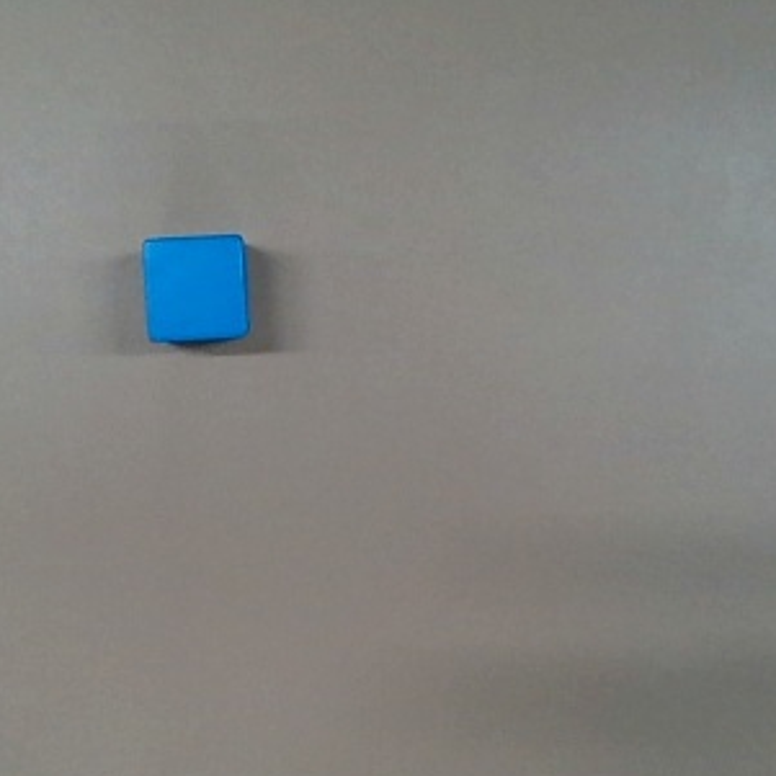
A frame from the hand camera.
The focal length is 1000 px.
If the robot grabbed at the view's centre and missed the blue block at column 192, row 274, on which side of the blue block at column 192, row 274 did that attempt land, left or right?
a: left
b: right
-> b
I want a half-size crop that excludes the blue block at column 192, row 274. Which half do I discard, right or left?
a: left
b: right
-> a
